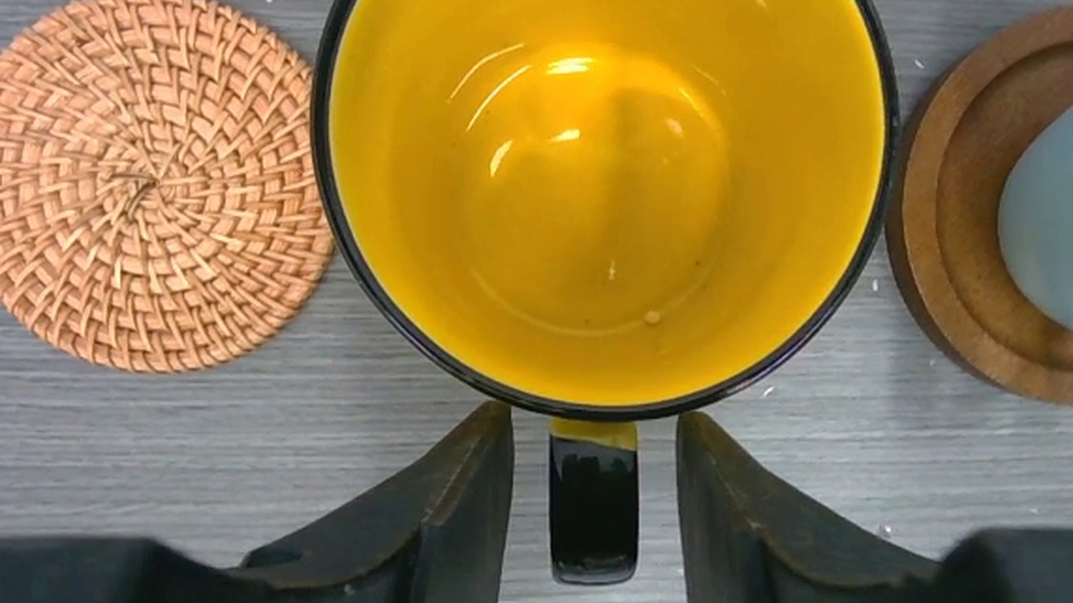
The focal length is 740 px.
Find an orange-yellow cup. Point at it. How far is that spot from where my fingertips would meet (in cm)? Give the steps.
Where the fingertips would meet: at (590, 423), depth ≈ 14.9 cm
Orange-yellow cup: at (607, 106), depth ≈ 13.6 cm
Ahead = object depth - fingertip depth = 13.6 - 14.9 = -1.3 cm
Right of the fingertips ≈ 0.3 cm
Down from the fingertips ≈ -6.0 cm
Total distance = √(ahead² + right² + down²) = √((-1.3)² + 0.3² + (-6.0)²) = 6.1 cm
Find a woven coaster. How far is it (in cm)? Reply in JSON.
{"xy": [164, 233], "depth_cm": 18.9}
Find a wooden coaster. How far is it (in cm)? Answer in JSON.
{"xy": [1021, 81], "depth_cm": 19.8}
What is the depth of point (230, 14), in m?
0.19
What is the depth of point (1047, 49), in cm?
19.7
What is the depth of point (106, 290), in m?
0.19
